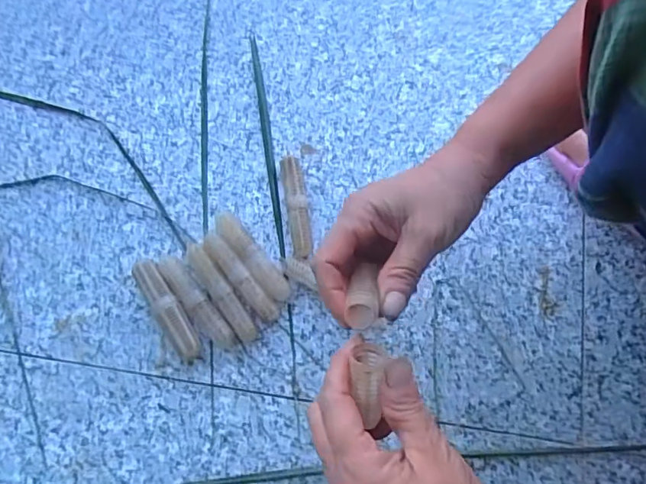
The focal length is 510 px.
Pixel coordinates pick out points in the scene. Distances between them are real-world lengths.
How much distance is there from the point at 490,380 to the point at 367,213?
22.2cm

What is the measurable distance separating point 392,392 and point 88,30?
46.9cm

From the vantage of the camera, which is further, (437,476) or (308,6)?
(308,6)

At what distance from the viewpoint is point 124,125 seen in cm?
48.2

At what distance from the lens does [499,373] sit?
0.424 meters

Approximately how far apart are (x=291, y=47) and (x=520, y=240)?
0.292 metres

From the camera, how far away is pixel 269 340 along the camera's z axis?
0.428m

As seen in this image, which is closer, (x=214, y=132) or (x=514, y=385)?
(x=514, y=385)

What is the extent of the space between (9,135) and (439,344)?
1.434 feet

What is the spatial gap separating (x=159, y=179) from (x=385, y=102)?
22.9 cm

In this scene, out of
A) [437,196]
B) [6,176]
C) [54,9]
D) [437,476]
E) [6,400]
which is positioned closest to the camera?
[437,476]

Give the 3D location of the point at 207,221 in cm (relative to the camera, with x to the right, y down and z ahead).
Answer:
(-10.4, -1.8, 45.7)

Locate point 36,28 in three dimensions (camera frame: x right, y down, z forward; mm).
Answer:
(-288, -214, 509)

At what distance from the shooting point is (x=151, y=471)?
15.77 inches

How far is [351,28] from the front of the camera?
1.700 ft

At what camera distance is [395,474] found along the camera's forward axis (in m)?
0.234

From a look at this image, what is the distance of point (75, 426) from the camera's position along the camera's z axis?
0.409 meters

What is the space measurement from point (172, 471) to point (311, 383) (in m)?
0.128

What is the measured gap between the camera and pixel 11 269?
1.455ft

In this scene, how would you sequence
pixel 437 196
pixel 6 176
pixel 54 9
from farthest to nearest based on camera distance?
1. pixel 54 9
2. pixel 6 176
3. pixel 437 196

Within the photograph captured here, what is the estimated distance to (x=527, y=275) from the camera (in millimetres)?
449

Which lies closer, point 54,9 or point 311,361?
point 311,361

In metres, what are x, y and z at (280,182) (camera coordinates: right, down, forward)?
(-0.039, -0.056, 0.472)
